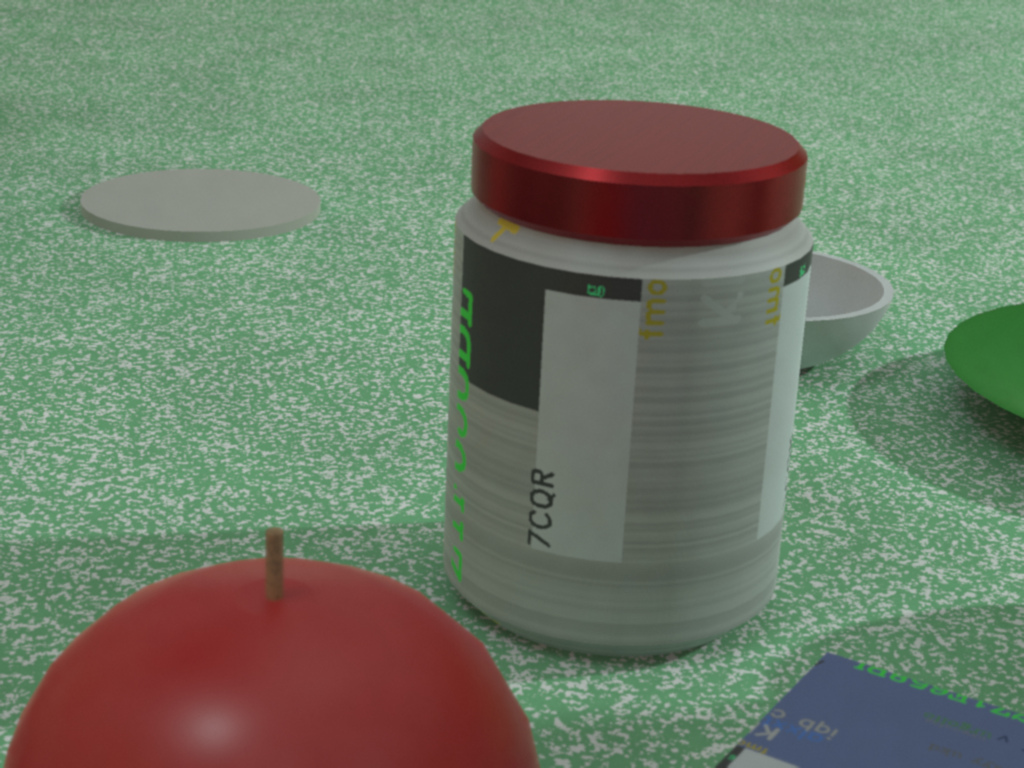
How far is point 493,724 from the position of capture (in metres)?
0.250

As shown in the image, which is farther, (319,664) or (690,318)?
(690,318)

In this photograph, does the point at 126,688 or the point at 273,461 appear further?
the point at 273,461

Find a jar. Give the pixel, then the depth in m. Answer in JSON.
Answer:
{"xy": [624, 372], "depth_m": 0.359}

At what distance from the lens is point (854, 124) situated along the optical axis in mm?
900

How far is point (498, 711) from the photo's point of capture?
9.95 inches

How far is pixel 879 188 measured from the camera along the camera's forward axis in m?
0.781

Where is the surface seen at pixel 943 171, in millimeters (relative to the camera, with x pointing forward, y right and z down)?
(816, 196, -97)

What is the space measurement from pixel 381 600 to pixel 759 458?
0.465 feet

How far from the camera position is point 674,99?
93.7 centimetres

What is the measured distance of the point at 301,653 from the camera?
0.791 ft

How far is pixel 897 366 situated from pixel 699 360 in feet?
0.741

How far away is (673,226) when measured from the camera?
1.154ft

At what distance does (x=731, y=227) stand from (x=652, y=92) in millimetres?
608

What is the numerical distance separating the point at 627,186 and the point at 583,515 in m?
0.070

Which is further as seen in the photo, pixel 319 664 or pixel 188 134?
pixel 188 134

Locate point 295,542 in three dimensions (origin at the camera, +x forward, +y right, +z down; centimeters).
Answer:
(43.3, -5.2, 3.8)

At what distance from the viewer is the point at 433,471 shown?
18.76 inches
